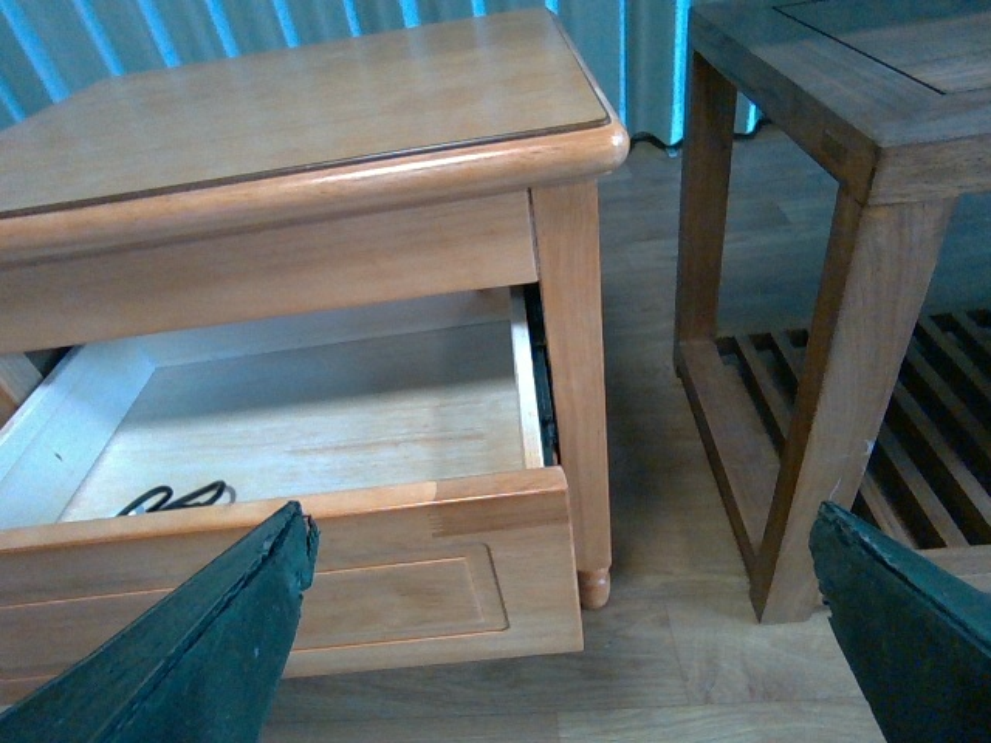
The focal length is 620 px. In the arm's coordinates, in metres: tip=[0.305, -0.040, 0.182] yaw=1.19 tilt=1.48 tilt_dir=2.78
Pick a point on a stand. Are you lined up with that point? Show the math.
Stand: pixel (867, 231)
Going straight down, the gripper lands: below the picture
Offset right in the picture: about 0.181 m
Offset up in the picture: about 0.250 m
Picture right, in the arm's axes = (cos(yaw), sin(yaw)) = (cos(1.19), sin(1.19)) = (0.372, 0.928)
Picture up, in the arm's axes = (-sin(yaw), cos(yaw)) = (-0.928, 0.372)
Move = offset right * picture right + offset up * picture up = 0.181 * (0.372, 0.928) + 0.250 * (-0.928, 0.372) = (-0.165, 0.261) m
New position = tip + move = (0.305, -0.040) + (-0.165, 0.261) = (0.140, 0.221) m
Distance to move = sqrt((-0.165)^2 + 0.261^2) = 0.309 m
Lined up (within 0.02 m)? 0.309 >= 0.02, so no
